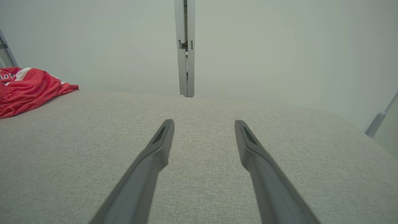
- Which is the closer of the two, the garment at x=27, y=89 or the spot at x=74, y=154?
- The spot at x=74, y=154, by the look of it.
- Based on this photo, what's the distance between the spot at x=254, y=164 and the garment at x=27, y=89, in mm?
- Just about 582 mm.
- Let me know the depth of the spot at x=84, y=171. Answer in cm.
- It's roughly 23.0 cm from the lens.
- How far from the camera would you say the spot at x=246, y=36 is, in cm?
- It's roughly 62.8 cm from the lens.
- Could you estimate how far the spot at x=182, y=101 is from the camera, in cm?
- I'd say 44.1 cm.
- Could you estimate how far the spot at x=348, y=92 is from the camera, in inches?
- 26.6 in or so.
